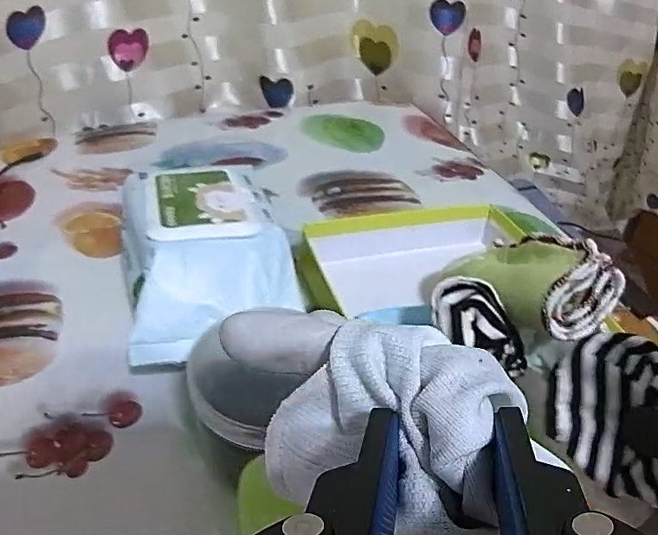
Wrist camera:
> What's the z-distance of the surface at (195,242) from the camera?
~10.5 in
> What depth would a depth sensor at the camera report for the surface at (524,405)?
~4.5 in
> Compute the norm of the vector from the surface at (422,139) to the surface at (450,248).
~8.3 in
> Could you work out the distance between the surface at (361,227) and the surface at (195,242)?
~5.2 in
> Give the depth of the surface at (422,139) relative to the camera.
~22.1 in
